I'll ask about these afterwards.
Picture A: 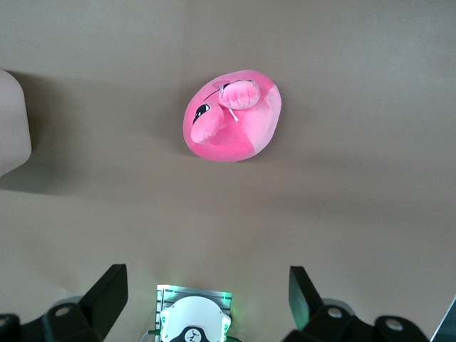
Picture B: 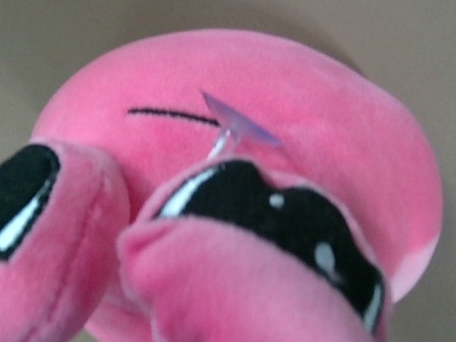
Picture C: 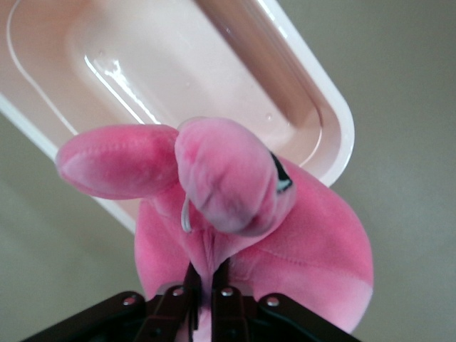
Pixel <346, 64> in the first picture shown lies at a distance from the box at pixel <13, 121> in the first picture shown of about sixty-four centimetres.
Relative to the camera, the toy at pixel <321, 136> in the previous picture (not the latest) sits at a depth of thirteen centimetres.
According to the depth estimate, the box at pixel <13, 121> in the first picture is fifty-one centimetres from the camera.
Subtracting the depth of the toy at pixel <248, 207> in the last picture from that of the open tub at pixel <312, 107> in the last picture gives twenty-one centimetres.
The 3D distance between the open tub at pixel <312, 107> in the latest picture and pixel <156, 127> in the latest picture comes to twenty-four centimetres.
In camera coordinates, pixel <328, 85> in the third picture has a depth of twenty-four centimetres.
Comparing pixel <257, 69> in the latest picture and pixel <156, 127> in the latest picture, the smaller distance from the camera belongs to pixel <156, 127> in the latest picture.
